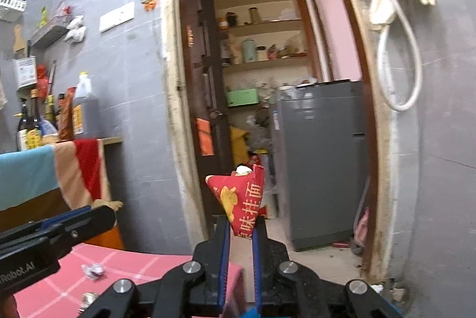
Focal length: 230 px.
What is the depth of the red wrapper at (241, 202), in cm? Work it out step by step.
Actual size ≈ 3.6 cm
Opposite edges: (234, 173), (250, 238)
Apparent size = √((250 - 234)² + (238 - 173)²) = 67 px
Distance = focal length · actual size / apparent size = 230 · 3.6 / 67 = 12.4 cm
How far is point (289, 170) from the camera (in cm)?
106.1
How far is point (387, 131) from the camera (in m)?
0.633
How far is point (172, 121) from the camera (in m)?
0.726
